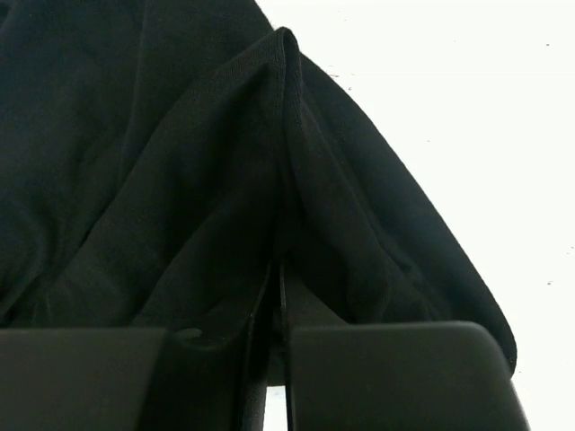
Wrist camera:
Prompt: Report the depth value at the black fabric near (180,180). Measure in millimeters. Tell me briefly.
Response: Close to 143 mm.

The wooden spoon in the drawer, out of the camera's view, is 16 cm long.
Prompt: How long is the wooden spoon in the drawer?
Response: 16 cm

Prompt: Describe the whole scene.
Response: A dark, nearly black piece of cloth lies on a bright white surface, with a raised fold running up its middle. Two dark gripper fingers reach in from the bottom edge, close to the lower part of the cloth. A few tiny dark specks are scattered on the white surface.

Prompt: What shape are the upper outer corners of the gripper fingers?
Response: Rounded

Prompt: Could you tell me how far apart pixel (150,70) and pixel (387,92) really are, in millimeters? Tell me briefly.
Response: Somewhere around 95 mm.

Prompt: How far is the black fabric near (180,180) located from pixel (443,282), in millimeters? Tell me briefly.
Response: 111 mm or so.

